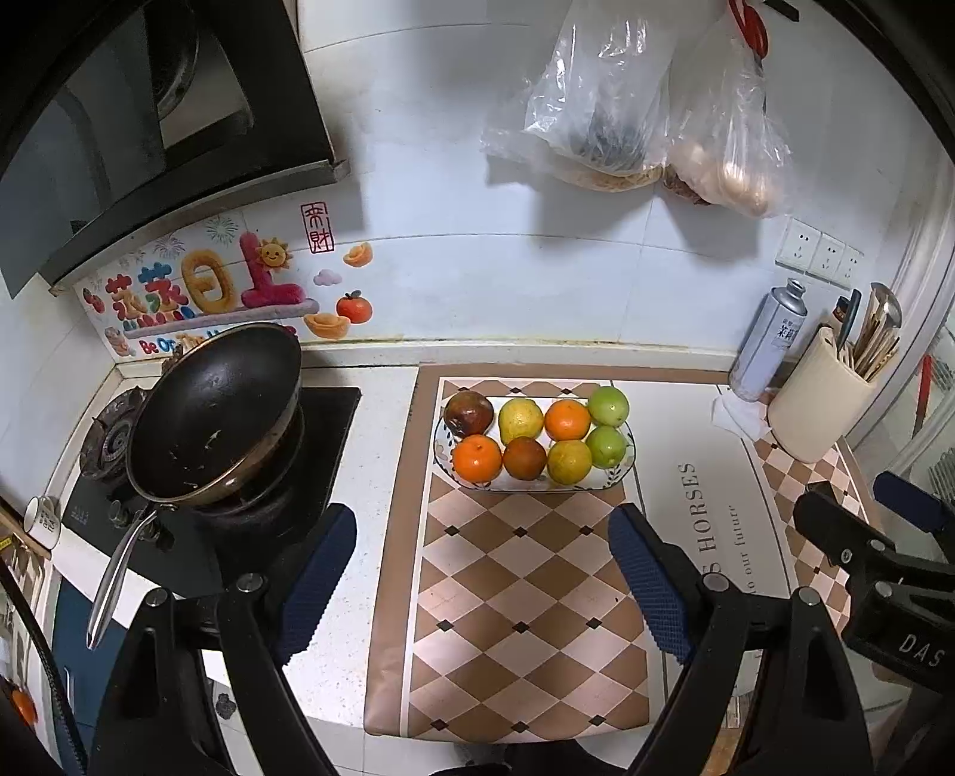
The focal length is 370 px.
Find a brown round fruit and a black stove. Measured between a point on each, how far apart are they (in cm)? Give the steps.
Brown round fruit: pixel (525, 459), depth ~ 43.7 cm
Black stove: pixel (194, 553), depth ~ 37.9 cm
Gap in the image plane ~ 49.4 cm
Depth gap = 43.7 - 37.9 = 5.8 cm
Total distance = sqrt(gap in the image plane**2 + depth gap**2) = sqrt(49.4**2 + 5.8**2) = 49.7 cm
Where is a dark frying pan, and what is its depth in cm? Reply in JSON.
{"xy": [213, 418], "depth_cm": 46.8}
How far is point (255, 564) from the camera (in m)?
0.382
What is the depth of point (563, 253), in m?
0.482
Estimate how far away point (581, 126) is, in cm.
24.7
